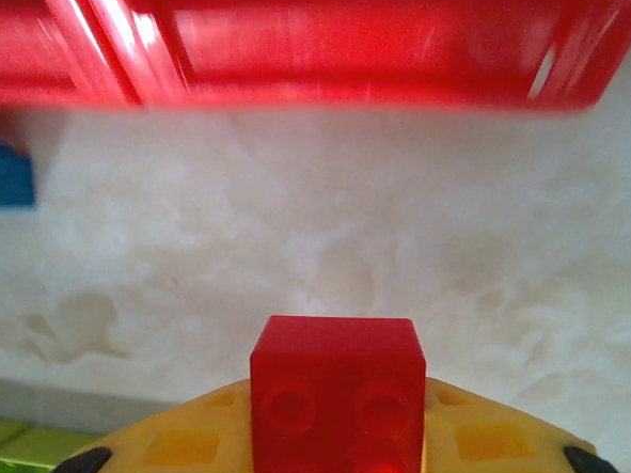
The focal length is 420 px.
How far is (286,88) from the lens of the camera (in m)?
0.111

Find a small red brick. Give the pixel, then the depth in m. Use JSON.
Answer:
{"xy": [336, 374], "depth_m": 0.067}

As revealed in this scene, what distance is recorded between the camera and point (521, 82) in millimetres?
100

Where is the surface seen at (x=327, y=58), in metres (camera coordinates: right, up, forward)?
(0.003, 0.044, 0.103)

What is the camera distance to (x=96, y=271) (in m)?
0.159

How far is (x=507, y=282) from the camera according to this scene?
5.42 inches

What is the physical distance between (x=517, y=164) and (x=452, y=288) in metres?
0.045

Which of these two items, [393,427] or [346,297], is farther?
[346,297]

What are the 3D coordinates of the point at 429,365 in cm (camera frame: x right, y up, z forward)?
(4.0, -4.5, 14.3)

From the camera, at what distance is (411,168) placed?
140 mm

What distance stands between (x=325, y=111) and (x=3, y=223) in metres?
0.131

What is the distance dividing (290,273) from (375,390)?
0.083m

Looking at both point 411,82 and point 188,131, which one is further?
point 188,131

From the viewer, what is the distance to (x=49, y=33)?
107mm

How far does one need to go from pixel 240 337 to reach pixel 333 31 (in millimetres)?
105

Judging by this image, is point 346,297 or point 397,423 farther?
point 346,297

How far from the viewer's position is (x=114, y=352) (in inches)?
6.30

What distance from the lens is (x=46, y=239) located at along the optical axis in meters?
0.161
